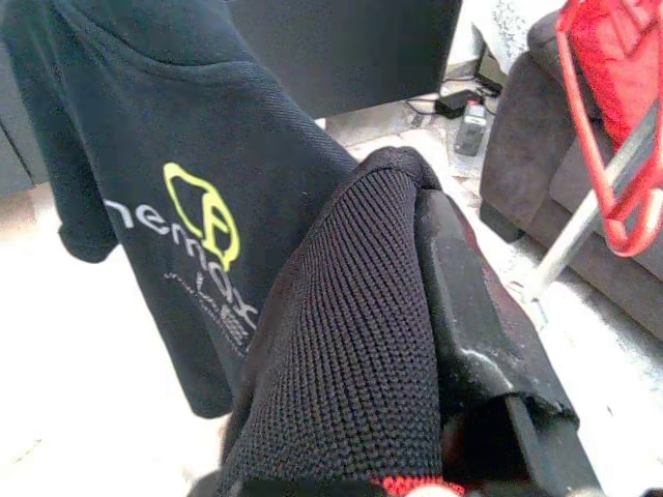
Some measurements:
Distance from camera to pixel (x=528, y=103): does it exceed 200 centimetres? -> No
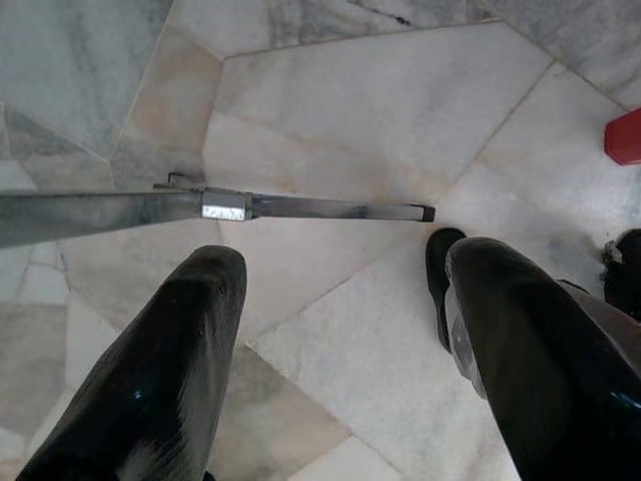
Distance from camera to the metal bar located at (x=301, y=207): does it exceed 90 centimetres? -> No
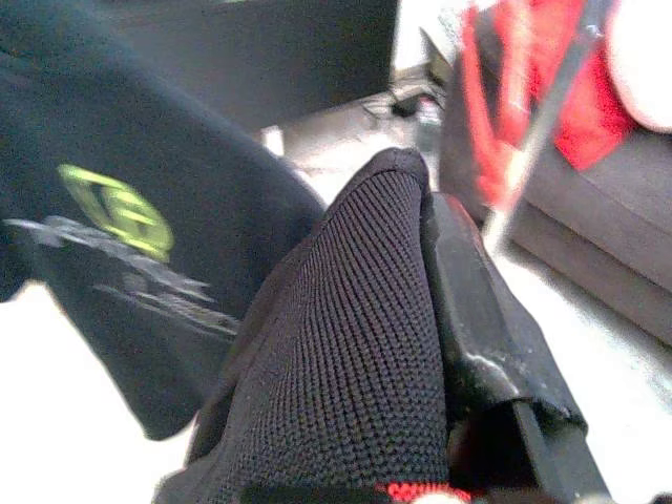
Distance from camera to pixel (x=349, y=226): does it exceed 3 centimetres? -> Yes
